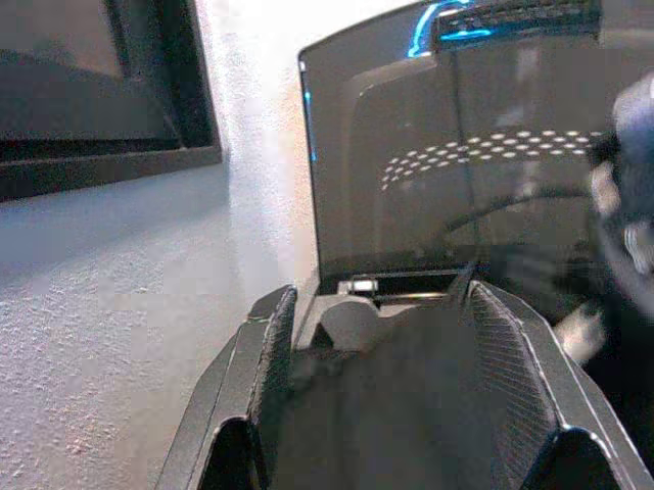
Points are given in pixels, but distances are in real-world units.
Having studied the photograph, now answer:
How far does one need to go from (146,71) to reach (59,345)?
1.211 feet

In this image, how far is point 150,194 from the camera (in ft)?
1.58

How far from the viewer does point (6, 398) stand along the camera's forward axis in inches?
11.29

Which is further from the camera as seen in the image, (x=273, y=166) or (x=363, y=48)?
(x=273, y=166)

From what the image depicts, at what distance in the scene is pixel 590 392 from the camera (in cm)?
6.8

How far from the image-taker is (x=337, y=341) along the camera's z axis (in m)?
0.45

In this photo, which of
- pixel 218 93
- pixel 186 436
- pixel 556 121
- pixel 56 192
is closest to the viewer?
pixel 186 436

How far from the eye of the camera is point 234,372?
0.246ft

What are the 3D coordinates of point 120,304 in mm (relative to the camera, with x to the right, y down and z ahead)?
(-208, 62, 410)

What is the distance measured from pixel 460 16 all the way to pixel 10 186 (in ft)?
1.40

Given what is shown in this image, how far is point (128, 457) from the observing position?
1.307 ft

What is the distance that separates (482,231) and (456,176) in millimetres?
71

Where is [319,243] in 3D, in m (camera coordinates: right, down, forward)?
(-0.012, 0.001, 0.509)

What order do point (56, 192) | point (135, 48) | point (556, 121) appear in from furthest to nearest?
1. point (135, 48)
2. point (556, 121)
3. point (56, 192)

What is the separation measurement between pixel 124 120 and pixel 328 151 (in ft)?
0.78

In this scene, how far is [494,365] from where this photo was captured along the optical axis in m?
0.09

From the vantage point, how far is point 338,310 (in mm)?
469

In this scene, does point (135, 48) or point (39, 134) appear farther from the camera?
point (135, 48)

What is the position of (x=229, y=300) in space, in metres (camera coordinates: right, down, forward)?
(-0.163, 0.095, 0.677)

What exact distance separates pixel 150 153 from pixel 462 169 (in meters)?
0.35

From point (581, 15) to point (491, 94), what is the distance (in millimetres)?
104

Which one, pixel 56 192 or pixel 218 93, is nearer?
pixel 56 192

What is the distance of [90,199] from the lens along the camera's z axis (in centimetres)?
38.5
